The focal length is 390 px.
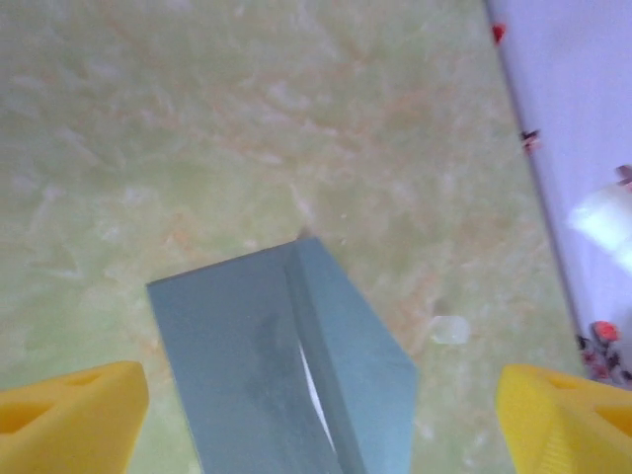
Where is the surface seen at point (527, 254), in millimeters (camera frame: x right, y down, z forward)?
(272, 23, 495)

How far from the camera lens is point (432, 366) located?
35.4cm

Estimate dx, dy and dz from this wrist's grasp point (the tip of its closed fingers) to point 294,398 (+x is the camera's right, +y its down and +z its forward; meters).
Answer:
(-0.016, 0.082, 0.172)

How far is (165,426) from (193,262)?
0.315 feet

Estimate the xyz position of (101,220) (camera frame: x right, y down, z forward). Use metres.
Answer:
(-0.123, -0.009, 0.221)

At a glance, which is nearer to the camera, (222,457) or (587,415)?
(587,415)

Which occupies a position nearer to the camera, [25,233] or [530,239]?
[25,233]

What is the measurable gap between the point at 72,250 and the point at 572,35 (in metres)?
0.635

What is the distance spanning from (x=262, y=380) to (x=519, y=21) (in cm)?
61.7

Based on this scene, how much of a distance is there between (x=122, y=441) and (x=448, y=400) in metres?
0.336

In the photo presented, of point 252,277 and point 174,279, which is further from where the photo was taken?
point 252,277

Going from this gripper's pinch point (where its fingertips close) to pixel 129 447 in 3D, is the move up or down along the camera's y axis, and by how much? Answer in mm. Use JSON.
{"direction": "down", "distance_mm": 19}

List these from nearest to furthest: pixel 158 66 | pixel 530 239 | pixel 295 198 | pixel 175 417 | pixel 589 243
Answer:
pixel 175 417 < pixel 158 66 < pixel 295 198 < pixel 530 239 < pixel 589 243

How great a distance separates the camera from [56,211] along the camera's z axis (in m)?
0.209

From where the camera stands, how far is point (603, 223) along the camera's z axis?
5.86 inches

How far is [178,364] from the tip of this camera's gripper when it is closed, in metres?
0.164

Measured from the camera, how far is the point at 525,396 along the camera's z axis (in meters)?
0.083

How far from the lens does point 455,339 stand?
346mm

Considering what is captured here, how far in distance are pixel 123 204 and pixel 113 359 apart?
88 millimetres

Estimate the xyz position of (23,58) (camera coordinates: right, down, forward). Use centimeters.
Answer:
(-16.3, -9.9, 21.4)

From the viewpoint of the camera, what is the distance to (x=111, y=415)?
0.265ft

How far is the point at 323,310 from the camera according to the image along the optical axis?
0.970 feet

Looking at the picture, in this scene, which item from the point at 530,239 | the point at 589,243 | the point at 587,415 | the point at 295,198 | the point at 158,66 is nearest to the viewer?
the point at 587,415

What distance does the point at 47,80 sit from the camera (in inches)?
8.61

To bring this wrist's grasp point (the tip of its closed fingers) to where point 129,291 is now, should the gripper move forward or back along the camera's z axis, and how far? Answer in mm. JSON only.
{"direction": "forward", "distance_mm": 127}

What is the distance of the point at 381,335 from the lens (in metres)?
0.325

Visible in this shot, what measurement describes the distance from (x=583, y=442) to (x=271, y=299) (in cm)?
22.1
